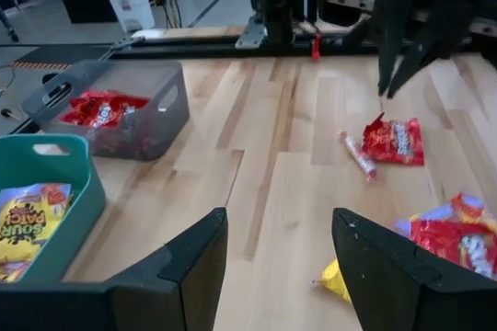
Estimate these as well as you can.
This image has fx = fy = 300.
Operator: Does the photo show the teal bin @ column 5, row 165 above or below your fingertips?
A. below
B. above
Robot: B
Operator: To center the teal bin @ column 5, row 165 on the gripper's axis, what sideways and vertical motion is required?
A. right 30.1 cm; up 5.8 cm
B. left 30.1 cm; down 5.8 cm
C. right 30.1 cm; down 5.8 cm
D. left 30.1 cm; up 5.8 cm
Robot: B
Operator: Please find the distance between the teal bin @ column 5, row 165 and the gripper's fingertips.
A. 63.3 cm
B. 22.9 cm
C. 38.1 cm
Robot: C
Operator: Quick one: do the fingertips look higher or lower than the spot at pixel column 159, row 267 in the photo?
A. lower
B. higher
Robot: B
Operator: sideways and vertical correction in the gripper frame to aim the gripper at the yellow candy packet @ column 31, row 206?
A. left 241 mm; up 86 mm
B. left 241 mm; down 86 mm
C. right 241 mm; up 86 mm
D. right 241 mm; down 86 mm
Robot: B
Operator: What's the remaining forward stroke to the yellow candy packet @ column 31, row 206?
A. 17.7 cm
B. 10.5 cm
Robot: A
